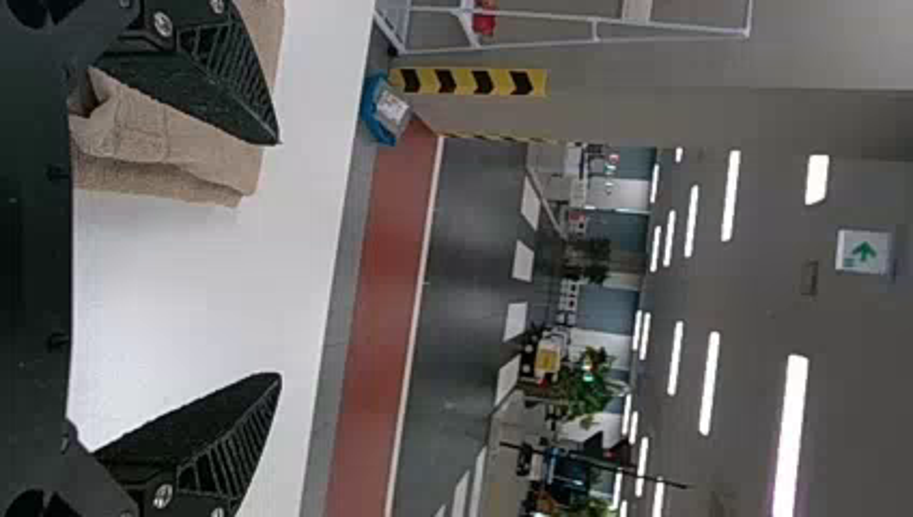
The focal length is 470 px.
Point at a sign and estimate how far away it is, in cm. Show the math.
Position in the image: (866, 253)
Edges: (862, 271), (864, 230)
Span in pixels = √((864 - 862)² + (271 - 230)²) = 41 px
True span ≈ 22.9 cm
Distance = focal length × true span / span in pixels = 470 × 22.9 / 41 = 262.5 cm
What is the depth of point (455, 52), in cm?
230.3
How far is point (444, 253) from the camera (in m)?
3.757
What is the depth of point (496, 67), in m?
2.262
